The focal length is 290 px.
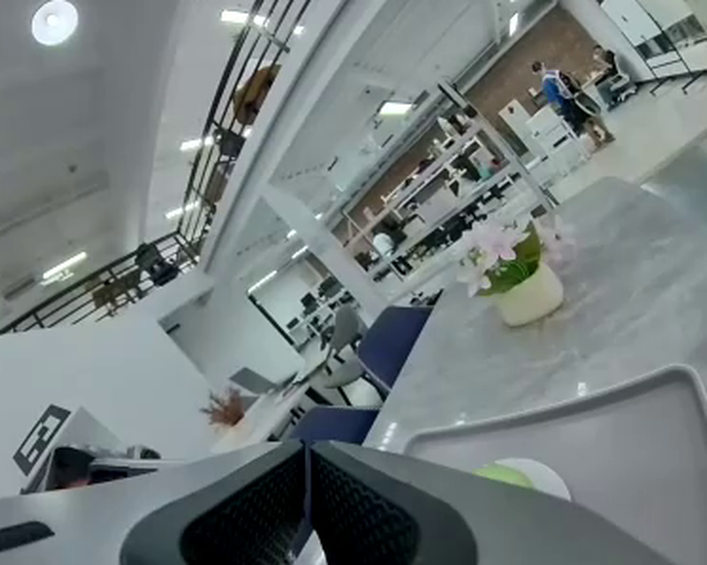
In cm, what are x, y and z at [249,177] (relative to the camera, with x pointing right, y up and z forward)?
(-131.2, 138.5, 342.8)

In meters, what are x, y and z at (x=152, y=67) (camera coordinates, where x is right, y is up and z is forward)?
(-2.747, 3.217, 2.989)

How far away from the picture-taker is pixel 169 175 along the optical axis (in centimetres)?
459.5

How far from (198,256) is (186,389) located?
3343 mm

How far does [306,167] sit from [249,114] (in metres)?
1.016

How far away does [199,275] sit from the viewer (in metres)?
4.748

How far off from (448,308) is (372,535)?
33.75 inches

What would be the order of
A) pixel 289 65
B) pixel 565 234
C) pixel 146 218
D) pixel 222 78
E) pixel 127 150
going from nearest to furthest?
1. pixel 565 234
2. pixel 289 65
3. pixel 222 78
4. pixel 127 150
5. pixel 146 218

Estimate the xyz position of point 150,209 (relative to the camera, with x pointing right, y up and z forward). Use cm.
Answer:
(-404.2, 156.6, 483.4)

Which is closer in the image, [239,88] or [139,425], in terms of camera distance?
[139,425]

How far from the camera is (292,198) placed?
3.381 meters

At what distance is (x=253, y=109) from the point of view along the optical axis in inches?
124.65

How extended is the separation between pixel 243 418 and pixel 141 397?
1.669 metres

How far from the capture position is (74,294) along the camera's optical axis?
10.979 feet

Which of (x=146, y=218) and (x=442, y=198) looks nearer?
(x=442, y=198)

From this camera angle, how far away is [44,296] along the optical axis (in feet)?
9.682

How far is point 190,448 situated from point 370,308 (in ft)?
7.802

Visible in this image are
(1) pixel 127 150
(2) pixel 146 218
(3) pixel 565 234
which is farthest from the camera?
(2) pixel 146 218

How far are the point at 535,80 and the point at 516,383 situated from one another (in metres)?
5.934

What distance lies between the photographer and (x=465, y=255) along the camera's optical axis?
507 mm

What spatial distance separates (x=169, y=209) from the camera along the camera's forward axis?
16.370ft

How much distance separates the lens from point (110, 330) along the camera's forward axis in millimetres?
2255

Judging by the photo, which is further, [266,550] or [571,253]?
[571,253]
